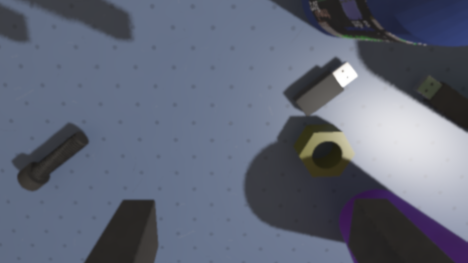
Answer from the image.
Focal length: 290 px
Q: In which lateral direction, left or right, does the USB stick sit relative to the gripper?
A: right
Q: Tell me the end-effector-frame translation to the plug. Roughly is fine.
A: right 142 millimetres; up 3 millimetres; forward 121 millimetres
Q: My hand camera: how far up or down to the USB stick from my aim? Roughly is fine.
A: up 11 millimetres
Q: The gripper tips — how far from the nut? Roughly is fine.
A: 144 millimetres
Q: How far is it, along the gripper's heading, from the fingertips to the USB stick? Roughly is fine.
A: 118 millimetres
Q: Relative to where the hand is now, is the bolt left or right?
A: left
